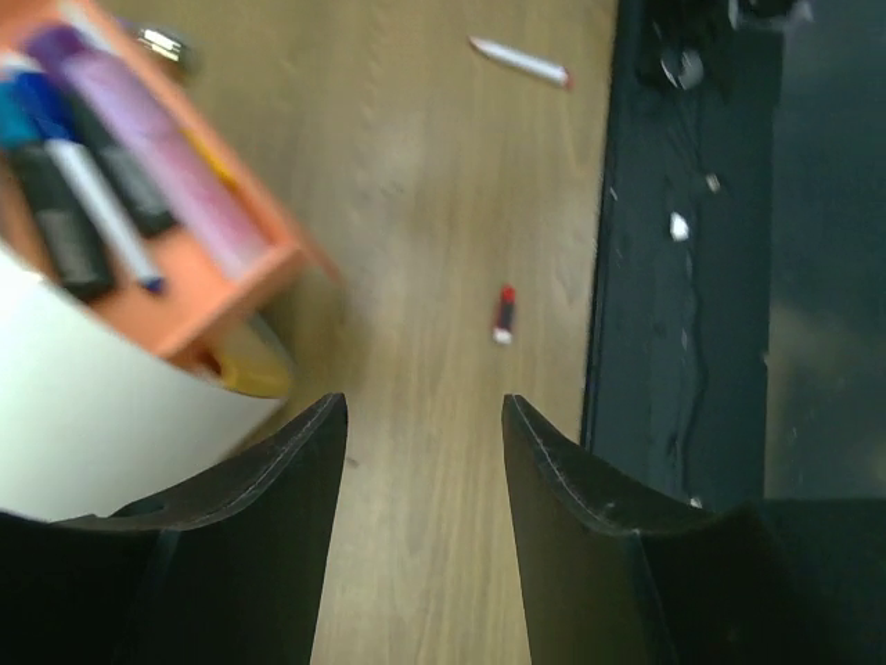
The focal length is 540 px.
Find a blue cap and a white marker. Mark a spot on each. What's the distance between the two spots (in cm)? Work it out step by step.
Blue cap: at (47, 110), depth ≈ 22.3 cm
White marker: at (546, 69), depth ≈ 42.8 cm
Difference in the image plane ≈ 27.2 cm
Depth difference = 42.8 - 22.3 = 20.5 cm
Straight-line distance = √(difference in the image plane² + depth difference²) = √(27.2² + 20.5²) = 34.1 cm
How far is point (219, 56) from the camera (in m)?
0.44
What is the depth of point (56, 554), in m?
0.04
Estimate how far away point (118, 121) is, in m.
0.22
